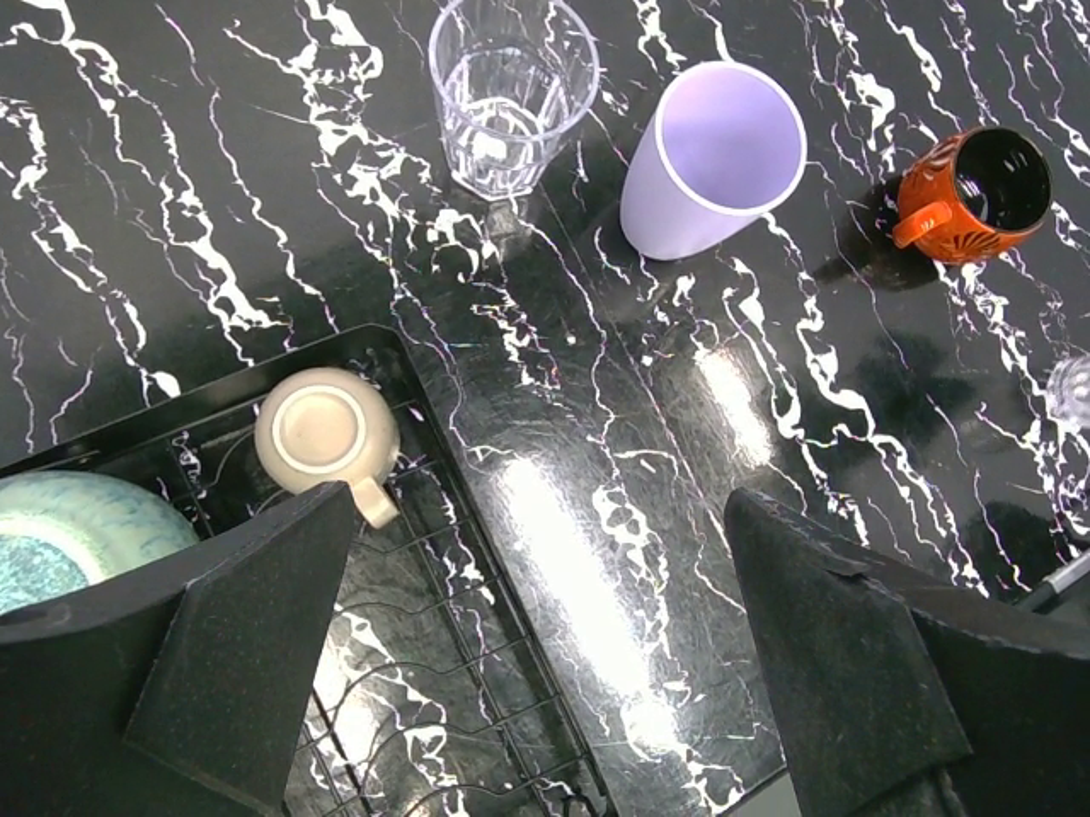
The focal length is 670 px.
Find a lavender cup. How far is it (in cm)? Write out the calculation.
Position in the image: (721, 154)
Opposite edges: (672, 260), (761, 74)
Size in pixels = sqrt((761 - 672)^2 + (260 - 74)^2) = 206 px
True size: about 10.8 cm
Depth = focal length * true size / size in pixels = 670 * 10.8 / 206 = 35.1 cm
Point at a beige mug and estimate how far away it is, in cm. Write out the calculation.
Position in the image: (327, 426)
Opposite edges: (261, 406), (394, 463)
Size in pixels = sqrt((394 - 261)^2 + (463 - 406)^2) = 145 px
True size: about 6.4 cm
Depth = focal length * true size / size in pixels = 670 * 6.4 / 145 = 29.6 cm
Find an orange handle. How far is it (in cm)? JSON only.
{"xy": [937, 213], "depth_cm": 39.4}
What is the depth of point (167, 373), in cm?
36.2
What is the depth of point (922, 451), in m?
0.439
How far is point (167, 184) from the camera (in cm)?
37.1
